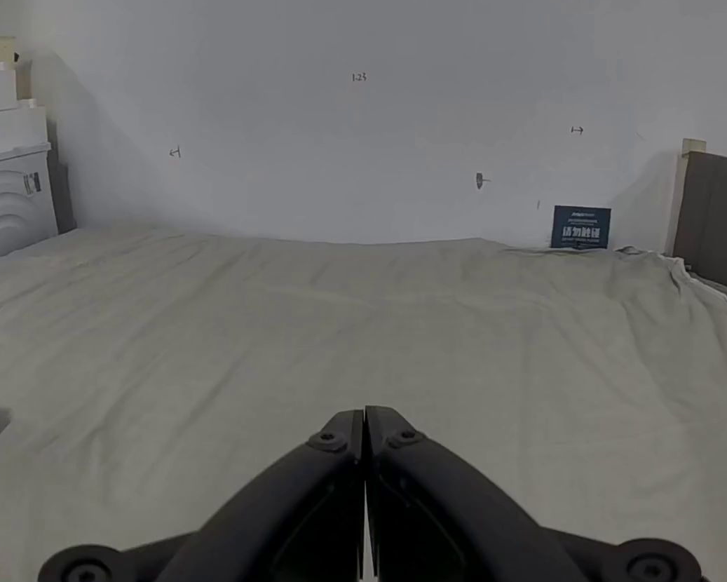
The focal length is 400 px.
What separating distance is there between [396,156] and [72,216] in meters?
1.408

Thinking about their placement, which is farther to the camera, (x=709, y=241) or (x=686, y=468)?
(x=709, y=241)

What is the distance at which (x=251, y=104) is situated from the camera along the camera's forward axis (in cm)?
107.5

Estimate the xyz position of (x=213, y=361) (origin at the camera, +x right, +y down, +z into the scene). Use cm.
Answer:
(-21.9, 10.7, 55.8)

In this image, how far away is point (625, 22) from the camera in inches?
29.82

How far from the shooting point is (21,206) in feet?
3.595

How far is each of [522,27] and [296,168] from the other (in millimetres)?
762

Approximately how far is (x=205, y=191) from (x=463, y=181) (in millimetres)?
824

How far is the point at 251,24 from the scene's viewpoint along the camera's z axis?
3.191 ft

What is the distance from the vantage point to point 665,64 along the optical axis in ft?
2.537

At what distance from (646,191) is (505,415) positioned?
3.005ft

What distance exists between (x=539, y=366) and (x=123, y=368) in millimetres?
601

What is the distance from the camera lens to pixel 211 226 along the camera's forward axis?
49.89 inches

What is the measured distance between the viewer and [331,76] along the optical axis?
999 mm

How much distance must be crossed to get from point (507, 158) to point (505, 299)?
486mm

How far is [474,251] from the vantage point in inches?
39.09

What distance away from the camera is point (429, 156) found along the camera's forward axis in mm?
1040

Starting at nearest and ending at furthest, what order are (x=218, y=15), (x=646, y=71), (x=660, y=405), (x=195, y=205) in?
(x=660, y=405) → (x=646, y=71) → (x=218, y=15) → (x=195, y=205)

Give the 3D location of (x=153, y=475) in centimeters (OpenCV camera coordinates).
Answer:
(-22.2, 20.4, 36.5)

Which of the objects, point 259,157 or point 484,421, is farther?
point 259,157

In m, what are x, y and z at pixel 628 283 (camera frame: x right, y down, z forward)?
(0.567, 0.000, 0.735)

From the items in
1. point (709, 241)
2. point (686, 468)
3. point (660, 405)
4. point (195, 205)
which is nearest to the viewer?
point (686, 468)

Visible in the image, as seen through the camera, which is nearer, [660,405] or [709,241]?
[660,405]
